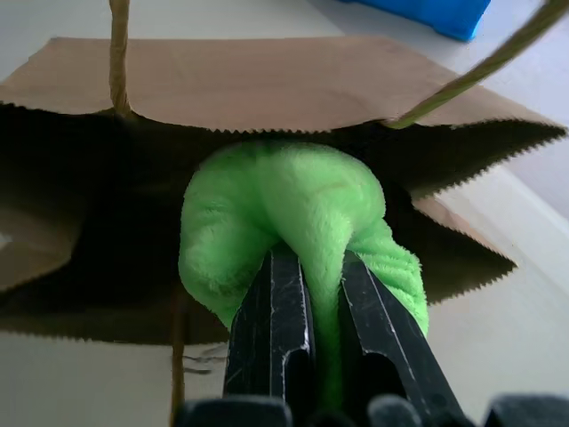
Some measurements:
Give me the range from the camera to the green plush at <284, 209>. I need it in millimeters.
About 84 mm
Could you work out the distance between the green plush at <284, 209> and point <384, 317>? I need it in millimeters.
About 34 mm
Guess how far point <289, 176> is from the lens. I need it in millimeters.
About 86 mm
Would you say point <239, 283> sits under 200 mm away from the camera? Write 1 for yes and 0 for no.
1
